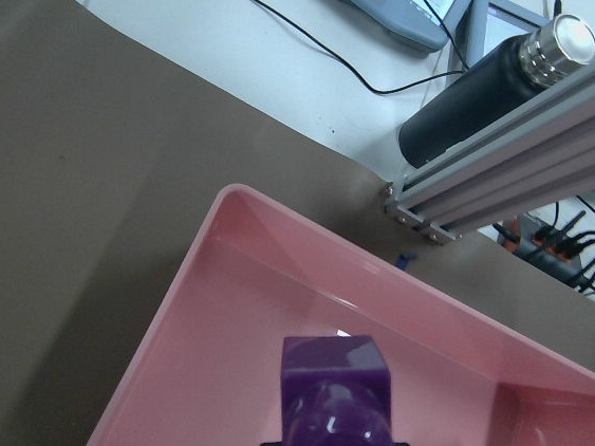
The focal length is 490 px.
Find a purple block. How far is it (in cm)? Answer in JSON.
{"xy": [336, 391], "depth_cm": 14.0}
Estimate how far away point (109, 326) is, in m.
0.346
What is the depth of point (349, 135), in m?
0.580
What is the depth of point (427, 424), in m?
0.401
